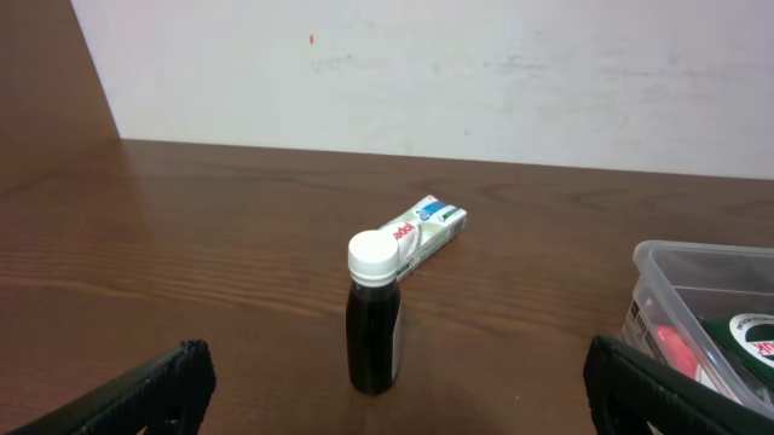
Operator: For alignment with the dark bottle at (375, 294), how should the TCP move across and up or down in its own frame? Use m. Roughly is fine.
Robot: 0.01m to the left, then 0.07m down.
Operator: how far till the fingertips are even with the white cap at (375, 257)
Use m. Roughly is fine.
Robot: 0.12m.
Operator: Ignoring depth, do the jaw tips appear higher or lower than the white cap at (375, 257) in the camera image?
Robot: Lower.
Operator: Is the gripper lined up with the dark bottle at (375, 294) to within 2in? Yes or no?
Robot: No.
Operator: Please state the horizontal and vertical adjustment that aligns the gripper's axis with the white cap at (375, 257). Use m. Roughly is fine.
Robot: 0.01m to the left, then 0.05m down.
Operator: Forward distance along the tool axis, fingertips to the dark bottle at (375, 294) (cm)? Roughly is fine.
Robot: 12cm.
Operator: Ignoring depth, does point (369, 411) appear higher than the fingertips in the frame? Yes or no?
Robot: No.
